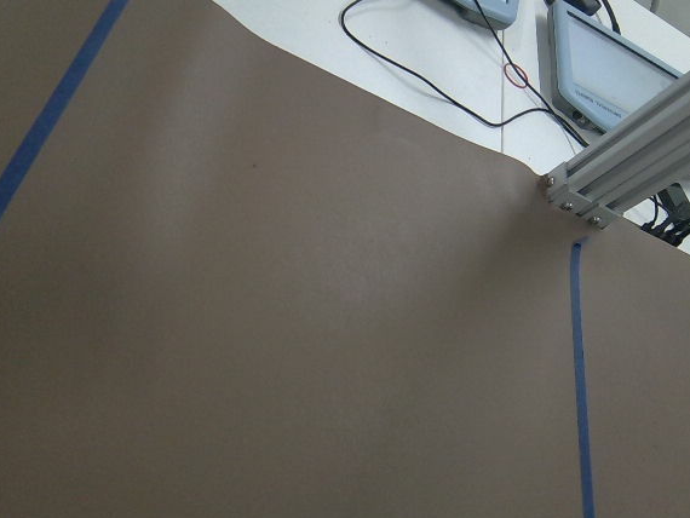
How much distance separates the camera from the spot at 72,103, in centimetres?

Around 33.5 centimetres.

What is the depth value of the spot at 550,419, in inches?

The depth is 15.4 inches.

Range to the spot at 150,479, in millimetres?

Its depth is about 265 millimetres.

